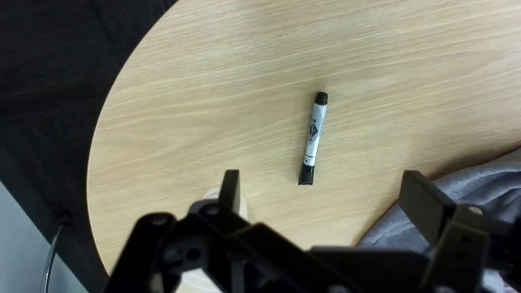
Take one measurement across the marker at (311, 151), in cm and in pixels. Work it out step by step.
Physical size ≈ 12.8 cm
Edges: (305, 184), (322, 92)
Apparent size = √((322 - 305)² + (184 - 92)²) = 94 px
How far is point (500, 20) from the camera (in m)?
0.331
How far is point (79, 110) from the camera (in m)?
1.169
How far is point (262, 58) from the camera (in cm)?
35.5
